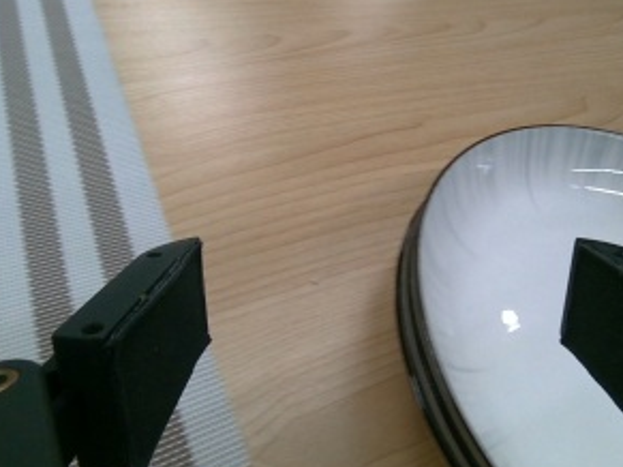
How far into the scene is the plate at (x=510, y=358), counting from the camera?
157 mm
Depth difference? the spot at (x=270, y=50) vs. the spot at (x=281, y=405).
127 mm
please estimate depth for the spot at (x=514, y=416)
146 mm
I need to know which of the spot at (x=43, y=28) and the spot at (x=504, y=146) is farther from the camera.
the spot at (x=43, y=28)
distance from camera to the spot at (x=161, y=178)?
202 mm
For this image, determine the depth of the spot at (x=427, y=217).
151 mm
